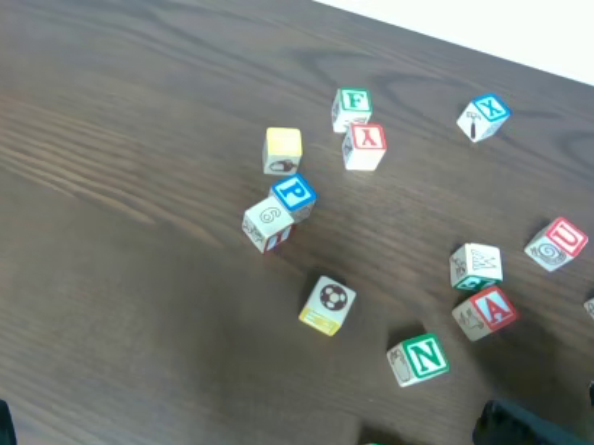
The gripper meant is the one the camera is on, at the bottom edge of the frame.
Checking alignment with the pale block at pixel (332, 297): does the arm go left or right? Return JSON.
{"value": "right"}
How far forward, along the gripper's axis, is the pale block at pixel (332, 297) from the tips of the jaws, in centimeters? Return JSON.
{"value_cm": 23.8}
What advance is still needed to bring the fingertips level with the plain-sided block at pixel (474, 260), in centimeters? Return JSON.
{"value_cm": 27.4}
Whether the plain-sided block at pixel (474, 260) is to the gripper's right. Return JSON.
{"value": true}
